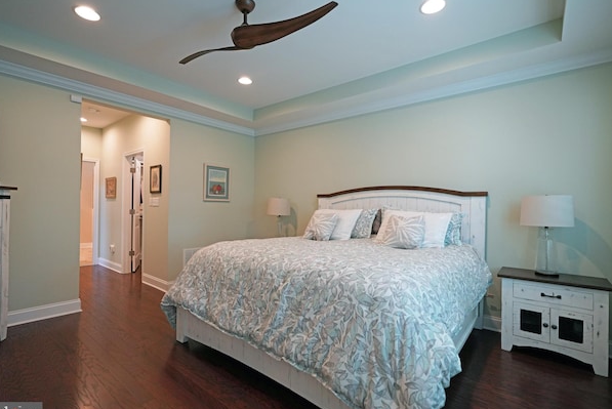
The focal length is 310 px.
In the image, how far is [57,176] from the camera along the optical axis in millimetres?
3089

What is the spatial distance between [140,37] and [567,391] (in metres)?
4.10

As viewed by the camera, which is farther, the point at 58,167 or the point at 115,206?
the point at 115,206

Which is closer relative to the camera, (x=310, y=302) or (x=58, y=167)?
(x=310, y=302)

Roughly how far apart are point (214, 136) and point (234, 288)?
306 centimetres

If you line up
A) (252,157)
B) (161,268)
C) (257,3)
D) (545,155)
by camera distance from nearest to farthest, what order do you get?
(257,3)
(545,155)
(161,268)
(252,157)

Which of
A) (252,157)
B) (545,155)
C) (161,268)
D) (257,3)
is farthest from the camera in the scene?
(252,157)

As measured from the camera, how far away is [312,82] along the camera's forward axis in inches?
142

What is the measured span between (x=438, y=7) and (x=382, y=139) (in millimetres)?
1593

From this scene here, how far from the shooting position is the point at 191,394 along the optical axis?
182cm

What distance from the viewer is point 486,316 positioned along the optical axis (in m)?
2.99

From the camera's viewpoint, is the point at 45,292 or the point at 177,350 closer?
the point at 177,350

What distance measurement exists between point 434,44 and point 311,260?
2246 millimetres

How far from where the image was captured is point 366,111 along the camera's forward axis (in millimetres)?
3823

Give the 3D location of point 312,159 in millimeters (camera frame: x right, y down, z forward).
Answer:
(86, -644, 4398)

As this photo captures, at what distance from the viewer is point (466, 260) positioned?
2384 mm

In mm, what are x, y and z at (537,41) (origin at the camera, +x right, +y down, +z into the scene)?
(1814, -1276, 2452)

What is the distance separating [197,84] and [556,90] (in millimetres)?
3626

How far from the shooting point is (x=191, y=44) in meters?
2.77

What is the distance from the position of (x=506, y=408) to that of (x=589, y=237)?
1.66m

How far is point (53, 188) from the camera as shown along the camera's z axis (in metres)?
3.07

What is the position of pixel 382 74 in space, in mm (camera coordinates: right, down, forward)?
(818, -1386, 3297)

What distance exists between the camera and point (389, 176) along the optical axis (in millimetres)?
3644
